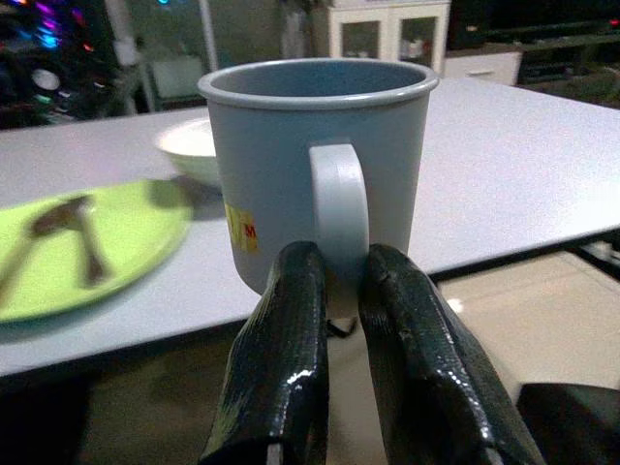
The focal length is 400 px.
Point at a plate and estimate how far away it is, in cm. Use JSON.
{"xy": [139, 218], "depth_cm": 37.0}
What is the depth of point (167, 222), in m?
0.361
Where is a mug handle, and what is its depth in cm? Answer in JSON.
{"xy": [339, 189], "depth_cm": 9.2}
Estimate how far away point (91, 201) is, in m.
0.399
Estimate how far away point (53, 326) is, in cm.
25.7
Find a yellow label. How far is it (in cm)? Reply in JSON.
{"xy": [242, 230], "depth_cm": 14.1}
